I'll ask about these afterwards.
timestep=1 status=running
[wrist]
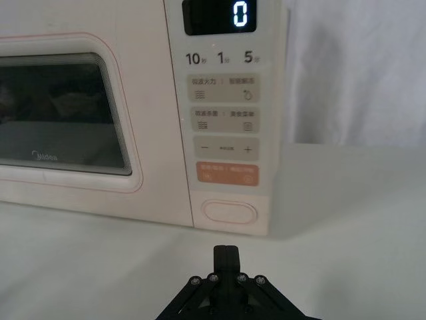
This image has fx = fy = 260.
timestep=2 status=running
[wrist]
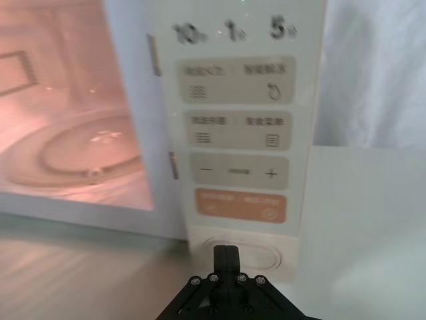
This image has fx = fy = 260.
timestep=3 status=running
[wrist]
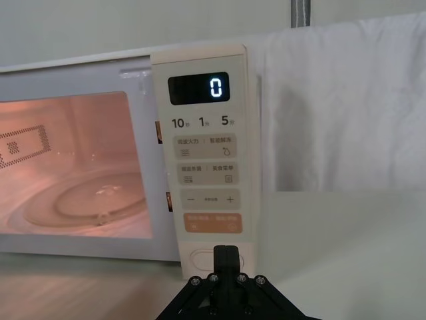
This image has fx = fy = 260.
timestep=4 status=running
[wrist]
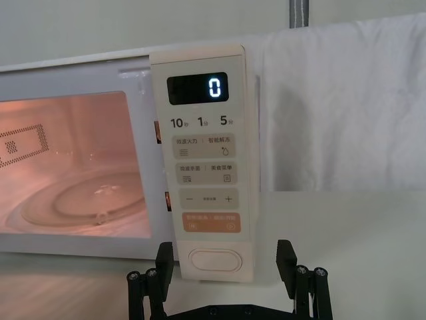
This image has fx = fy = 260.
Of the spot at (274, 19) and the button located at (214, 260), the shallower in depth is the button located at (214, 260).
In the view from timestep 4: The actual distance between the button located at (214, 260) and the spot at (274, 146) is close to 0.353 meters.
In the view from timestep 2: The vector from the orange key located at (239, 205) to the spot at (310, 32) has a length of 0.104 meters.
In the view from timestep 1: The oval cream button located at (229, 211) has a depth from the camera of 0.264 meters.
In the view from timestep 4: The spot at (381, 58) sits 0.478 meters from the camera.
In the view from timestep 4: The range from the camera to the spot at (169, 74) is 0.220 meters.
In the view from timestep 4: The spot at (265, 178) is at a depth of 0.601 meters.
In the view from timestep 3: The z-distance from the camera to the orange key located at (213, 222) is 0.260 meters.
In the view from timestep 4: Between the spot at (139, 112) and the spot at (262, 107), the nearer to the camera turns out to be the spot at (139, 112).
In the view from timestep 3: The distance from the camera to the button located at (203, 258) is 0.277 meters.
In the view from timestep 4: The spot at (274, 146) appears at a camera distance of 0.574 meters.
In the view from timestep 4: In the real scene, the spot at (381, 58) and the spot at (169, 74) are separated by 0.448 meters, point to point.
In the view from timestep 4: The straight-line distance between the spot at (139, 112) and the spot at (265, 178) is 0.418 meters.
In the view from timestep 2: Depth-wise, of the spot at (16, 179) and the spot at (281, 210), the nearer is the spot at (281, 210).
